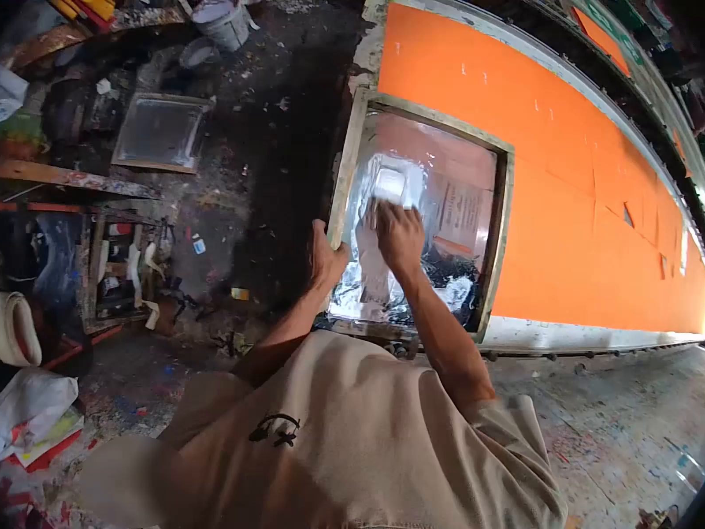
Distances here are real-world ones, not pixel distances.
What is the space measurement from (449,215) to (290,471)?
2.069 ft

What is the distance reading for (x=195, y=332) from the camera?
4.156ft

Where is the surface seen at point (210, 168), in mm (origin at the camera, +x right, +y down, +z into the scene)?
(-782, -536, 1284)

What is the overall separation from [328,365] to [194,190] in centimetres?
137.8

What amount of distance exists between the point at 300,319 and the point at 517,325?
2.154 ft

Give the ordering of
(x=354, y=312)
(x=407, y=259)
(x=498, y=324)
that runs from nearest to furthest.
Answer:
1. (x=407, y=259)
2. (x=354, y=312)
3. (x=498, y=324)

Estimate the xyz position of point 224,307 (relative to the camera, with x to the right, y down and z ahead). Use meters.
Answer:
(-0.704, 0.235, 1.366)

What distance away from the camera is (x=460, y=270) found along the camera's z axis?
0.67 meters

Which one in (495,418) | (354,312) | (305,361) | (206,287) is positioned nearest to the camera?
(495,418)

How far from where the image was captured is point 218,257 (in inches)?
52.59

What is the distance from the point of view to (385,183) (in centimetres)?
60.1

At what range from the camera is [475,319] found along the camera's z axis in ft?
2.24

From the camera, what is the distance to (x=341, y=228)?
56.1 centimetres

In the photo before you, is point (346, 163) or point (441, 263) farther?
point (441, 263)

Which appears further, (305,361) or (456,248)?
(456,248)

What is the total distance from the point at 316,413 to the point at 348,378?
0.08 meters

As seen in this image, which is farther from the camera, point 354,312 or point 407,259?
point 354,312

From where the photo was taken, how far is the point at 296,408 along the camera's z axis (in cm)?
23.9

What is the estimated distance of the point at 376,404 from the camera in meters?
0.26

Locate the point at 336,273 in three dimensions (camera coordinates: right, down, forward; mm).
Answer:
(-31, 18, 525)

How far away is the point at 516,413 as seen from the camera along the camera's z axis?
0.859 ft

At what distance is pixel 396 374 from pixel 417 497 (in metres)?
0.20

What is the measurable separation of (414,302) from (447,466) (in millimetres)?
321
